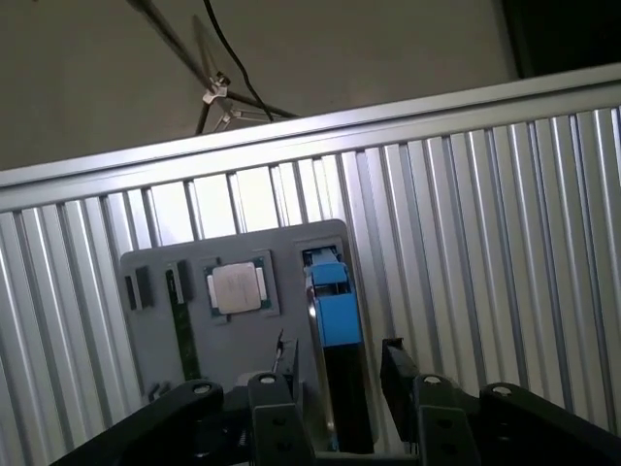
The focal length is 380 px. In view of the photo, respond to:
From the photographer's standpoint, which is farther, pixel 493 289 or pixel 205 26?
pixel 205 26

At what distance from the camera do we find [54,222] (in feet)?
1.13

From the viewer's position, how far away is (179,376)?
0.35m

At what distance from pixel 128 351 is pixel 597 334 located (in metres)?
0.44

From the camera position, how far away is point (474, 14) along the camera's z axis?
1.11m

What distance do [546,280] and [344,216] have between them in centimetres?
20.0

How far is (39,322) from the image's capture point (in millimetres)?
350

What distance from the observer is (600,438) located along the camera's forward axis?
7.8cm

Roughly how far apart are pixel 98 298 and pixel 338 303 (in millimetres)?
263

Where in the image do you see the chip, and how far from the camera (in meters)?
[235, 287], 0.329 meters

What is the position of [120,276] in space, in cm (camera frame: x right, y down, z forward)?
(-16.3, 3.5, 32.1)

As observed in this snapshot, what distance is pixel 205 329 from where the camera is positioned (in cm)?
34.5

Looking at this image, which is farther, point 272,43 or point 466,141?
point 272,43

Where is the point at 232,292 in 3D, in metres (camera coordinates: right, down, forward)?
(-0.069, 0.050, 0.330)

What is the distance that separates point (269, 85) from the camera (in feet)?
3.62

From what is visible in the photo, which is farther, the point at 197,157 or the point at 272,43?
the point at 272,43

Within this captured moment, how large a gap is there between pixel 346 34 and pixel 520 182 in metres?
0.93

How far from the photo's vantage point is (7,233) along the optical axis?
344mm
